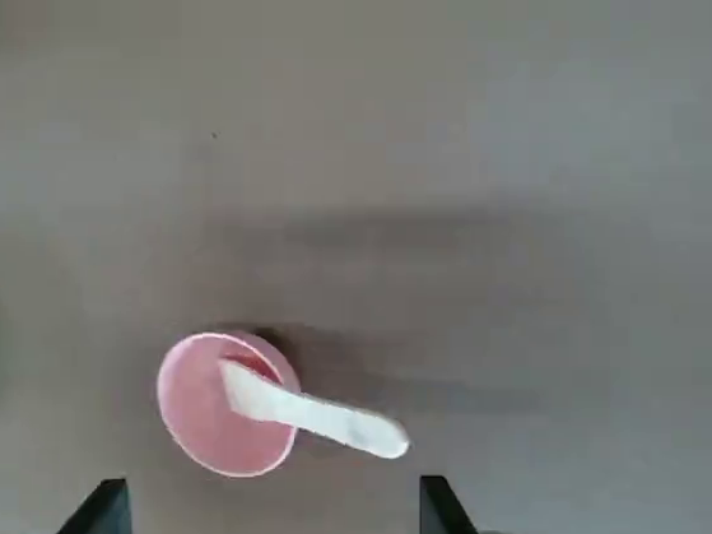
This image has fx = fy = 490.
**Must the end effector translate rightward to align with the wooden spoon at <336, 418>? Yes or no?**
Yes.

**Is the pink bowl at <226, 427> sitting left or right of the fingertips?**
Left.

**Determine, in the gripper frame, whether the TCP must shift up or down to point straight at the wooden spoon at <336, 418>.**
Down.

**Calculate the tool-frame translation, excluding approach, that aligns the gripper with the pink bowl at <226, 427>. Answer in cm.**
Left 6.1cm, down 7.8cm.

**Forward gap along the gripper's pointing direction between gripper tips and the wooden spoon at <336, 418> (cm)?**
About 15.3cm.

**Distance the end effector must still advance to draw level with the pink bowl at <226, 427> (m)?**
About 0.258m.

